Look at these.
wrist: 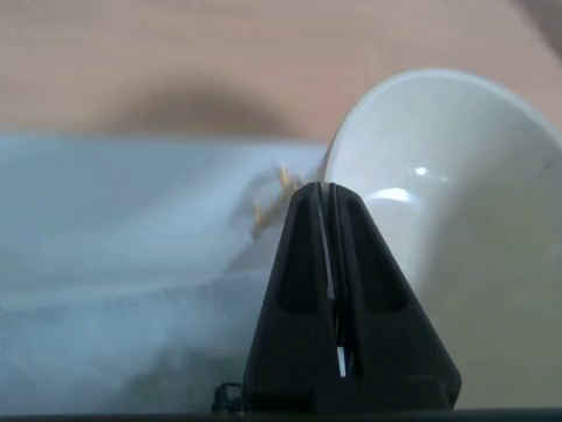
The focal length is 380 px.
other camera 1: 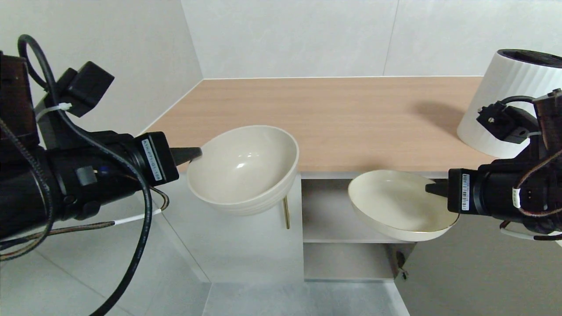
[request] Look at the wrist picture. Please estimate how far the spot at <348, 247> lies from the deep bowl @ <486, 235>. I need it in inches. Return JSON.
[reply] {"estimate_in": 5.2}
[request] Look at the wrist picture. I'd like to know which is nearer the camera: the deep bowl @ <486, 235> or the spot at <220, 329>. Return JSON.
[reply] {"estimate": "deep bowl @ <486, 235>"}
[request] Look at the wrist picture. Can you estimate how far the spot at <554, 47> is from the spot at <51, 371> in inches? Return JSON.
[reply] {"estimate_in": 39.8}
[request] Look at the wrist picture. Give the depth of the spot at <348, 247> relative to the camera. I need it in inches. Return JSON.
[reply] {"estimate_in": 3.6}
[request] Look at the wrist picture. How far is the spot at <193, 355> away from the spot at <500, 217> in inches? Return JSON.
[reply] {"estimate_in": 32.6}
